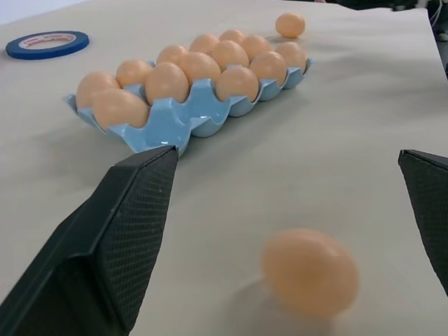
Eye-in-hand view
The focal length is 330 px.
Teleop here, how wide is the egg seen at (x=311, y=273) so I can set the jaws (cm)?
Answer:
4.7 centimeters
